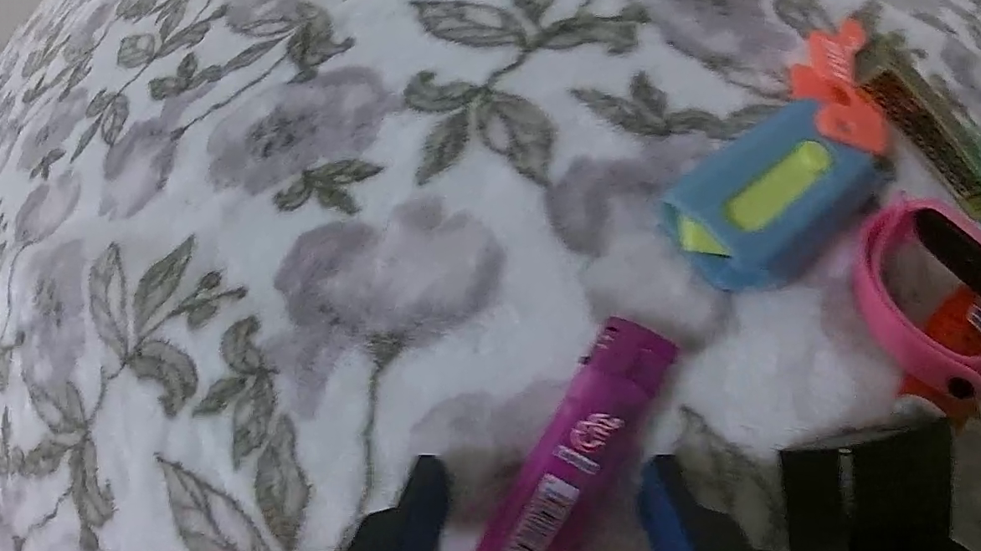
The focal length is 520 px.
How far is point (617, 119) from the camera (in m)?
0.152
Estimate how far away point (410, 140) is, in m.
0.153
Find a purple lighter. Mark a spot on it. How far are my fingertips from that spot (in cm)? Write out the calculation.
Where the fingertips would meet: pixel (539, 471), depth ≈ 13.1 cm
Purple lighter: pixel (586, 444), depth ≈ 11.5 cm
Forward = object depth − fingertip depth = 11.5 − 13.1 = -1.6 cm
Right of the fingertips ≈ 1.1 cm
Down from the fingertips ≈ -1.0 cm
Distance = √(forward² + right² + down²) = √((-1.6)² + 1.1² + (-1.0)²) = 2.2 cm
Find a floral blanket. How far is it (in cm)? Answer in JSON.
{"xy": [293, 206], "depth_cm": 14.8}
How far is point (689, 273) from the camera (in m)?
0.136
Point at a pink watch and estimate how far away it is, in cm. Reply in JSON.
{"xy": [977, 259], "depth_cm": 10.7}
